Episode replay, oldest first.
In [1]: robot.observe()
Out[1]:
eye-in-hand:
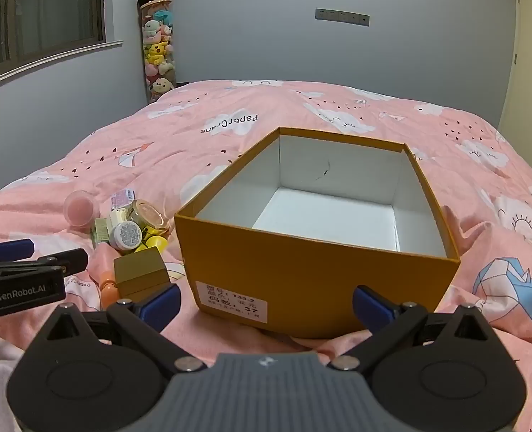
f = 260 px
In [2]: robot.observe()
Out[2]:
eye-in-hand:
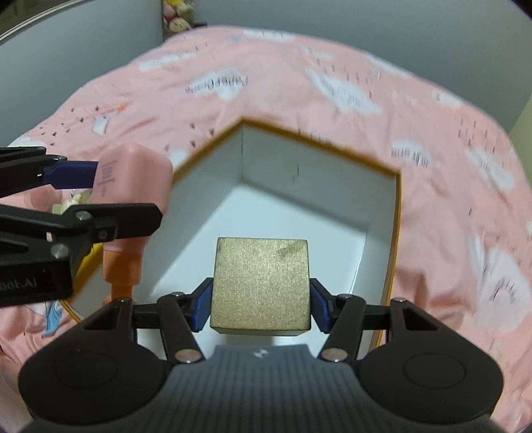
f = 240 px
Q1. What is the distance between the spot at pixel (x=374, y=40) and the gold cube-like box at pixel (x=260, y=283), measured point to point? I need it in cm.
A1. around 207.5 cm

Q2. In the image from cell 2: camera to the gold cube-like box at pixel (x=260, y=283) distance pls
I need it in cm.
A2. around 12.8 cm

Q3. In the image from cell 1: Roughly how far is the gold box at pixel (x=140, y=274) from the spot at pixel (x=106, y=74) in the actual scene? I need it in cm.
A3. around 195.4 cm

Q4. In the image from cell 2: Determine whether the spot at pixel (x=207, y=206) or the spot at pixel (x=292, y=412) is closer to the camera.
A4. the spot at pixel (x=292, y=412)

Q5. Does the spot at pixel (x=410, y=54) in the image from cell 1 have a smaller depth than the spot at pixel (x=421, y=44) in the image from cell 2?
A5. no

